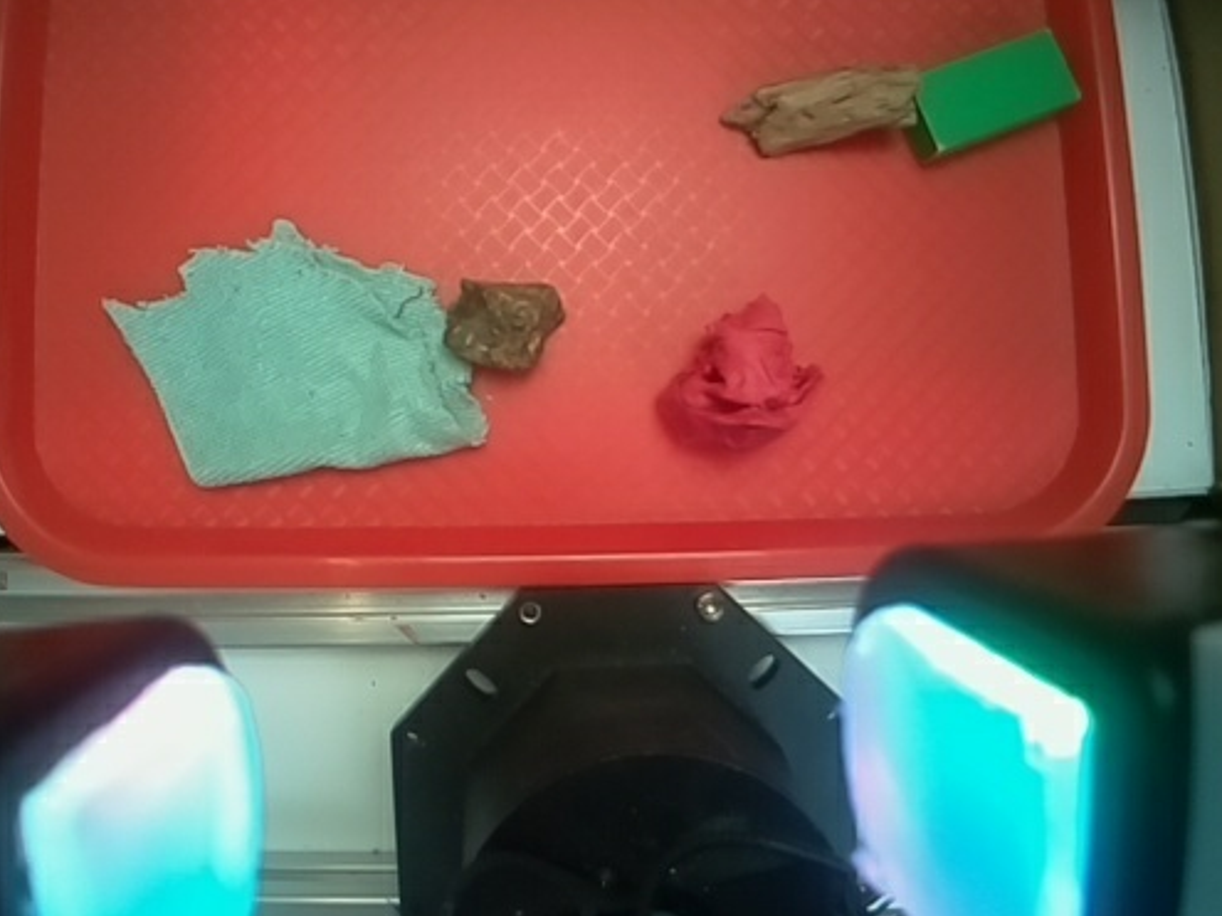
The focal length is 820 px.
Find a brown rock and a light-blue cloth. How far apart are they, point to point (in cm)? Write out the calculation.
Brown rock: at (504, 322), depth ≈ 26.1 cm
Light-blue cloth: at (297, 366), depth ≈ 27.5 cm
Gap in the image plane ≈ 7.3 cm
Depth gap = 27.5 - 26.1 = 1.4 cm
Total distance = √(gap in the image plane² + depth gap²) = √(7.3² + 1.4²) = 7.4 cm
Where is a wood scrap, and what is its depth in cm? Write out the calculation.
Pixel: (823, 109)
Opposite edges: (733, 129), (917, 89)
Size in pixels = √((917 - 733)² + (129 - 89)²) = 188 px
True size ≈ 6.4 cm
Depth = focal length · true size / size in pixels = 820 · 6.4 / 188 = 27.9 cm
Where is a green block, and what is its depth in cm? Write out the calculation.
Pixel: (993, 95)
Opposite edges: (979, 53), (1008, 132)
Size in pixels = √((1008 - 979)² + (132 - 53)²) = 84 px
True size ≈ 3.0 cm
Depth = focal length · true size / size in pixels = 820 · 3.0 / 84 = 29.3 cm
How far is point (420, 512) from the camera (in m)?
0.28
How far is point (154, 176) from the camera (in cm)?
28.2
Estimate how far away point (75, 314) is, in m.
0.28
